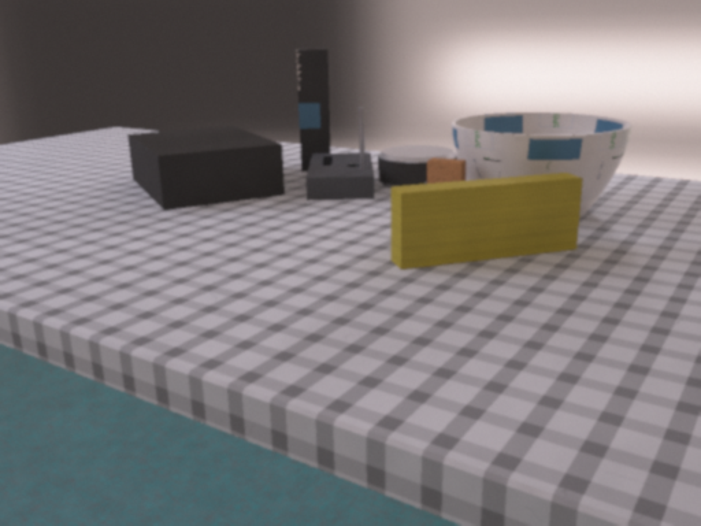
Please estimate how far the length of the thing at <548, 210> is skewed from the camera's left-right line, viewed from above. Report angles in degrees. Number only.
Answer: 16
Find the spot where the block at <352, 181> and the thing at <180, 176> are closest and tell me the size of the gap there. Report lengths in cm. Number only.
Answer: 2.4
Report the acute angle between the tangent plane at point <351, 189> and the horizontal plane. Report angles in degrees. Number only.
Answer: 90
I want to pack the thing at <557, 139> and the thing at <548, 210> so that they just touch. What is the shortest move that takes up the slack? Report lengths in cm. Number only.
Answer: 3.0
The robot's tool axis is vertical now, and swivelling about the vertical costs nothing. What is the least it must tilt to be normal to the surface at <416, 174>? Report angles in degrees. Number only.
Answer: 90
